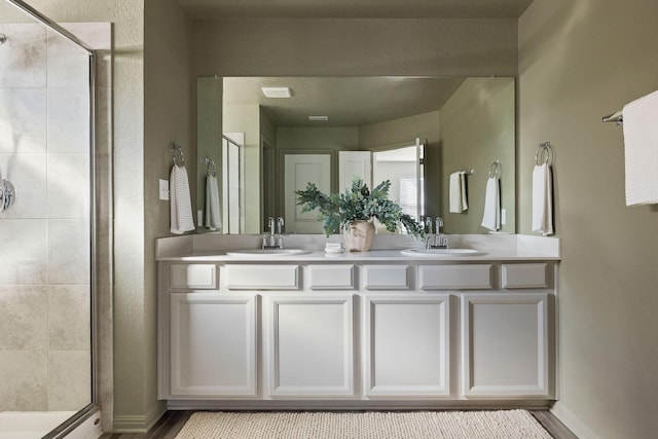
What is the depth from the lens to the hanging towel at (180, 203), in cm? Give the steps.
Edges: (180, 166), (182, 233)
Physical size parallel to the image plane ~ 37.2 cm
Size in pixels = sqrt((182 - 180)**2 + (233 - 166)**2) = 67 px
Focal length ~ 470 px
Distance from the camera = focal length * physical size / size in pixels = 470 * 37.2 / 67 = 261.0 cm
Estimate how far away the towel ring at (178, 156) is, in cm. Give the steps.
Edges: (177, 144), (179, 166)
Physical size parallel to the image plane ~ 13.0 cm
Size in pixels = sqrt((179 - 177)**2 + (166 - 144)**2) = 22 px
Distance from the camera = focal length * physical size / size in pixels = 470 * 13.0 / 22 = 277.7 cm
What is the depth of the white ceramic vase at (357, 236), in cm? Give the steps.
Edges: (342, 232), (375, 232)
Physical size parallel to the image plane ~ 19.5 cm
Size in pixels = 375 - 342 = 33 px
Distance from the camera = focal length * physical size / size in pixels = 470 * 19.5 / 33 = 277.7 cm
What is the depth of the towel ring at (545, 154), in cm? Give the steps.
Edges: (544, 141), (544, 164)
Physical size parallel to the image plane ~ 12.3 cm
Size in pixels = 164 - 141 = 23 px
Distance from the camera = focal length * physical size / size in pixels = 470 * 12.3 / 23 = 251.3 cm
